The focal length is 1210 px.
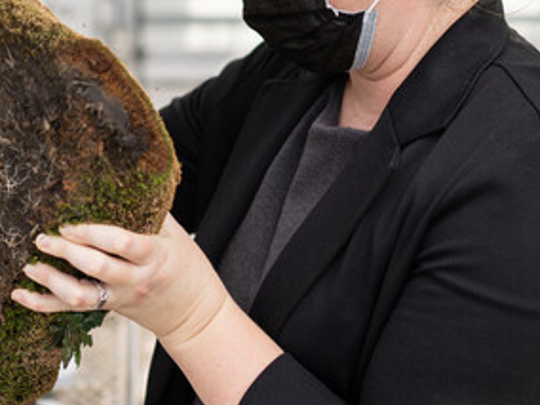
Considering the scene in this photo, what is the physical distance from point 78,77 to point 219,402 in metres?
0.35

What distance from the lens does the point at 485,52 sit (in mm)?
1270

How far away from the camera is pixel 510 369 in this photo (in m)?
1.14

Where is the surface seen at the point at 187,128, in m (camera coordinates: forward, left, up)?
(1.69, 0.12, 0.10)

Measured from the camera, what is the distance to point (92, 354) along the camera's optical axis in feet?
8.51

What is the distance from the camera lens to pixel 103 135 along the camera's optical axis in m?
1.18

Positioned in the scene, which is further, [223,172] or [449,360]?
[223,172]

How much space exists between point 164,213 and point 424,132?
0.28 m

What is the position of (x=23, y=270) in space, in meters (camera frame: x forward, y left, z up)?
(1.21, 0.25, -0.07)

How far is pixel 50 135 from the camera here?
121 centimetres

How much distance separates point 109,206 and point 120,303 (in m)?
0.10

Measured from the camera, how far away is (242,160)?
1479 mm

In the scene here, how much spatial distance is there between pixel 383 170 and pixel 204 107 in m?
0.48

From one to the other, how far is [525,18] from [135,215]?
603 cm

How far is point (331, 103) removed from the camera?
145cm

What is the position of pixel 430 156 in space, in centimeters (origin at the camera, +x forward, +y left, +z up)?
(122, -16, 5)

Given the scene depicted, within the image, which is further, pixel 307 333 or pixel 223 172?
pixel 223 172

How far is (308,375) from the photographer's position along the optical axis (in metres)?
1.21

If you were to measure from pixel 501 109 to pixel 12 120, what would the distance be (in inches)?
19.3

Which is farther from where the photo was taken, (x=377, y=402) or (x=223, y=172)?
(x=223, y=172)

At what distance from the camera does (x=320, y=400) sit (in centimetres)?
119
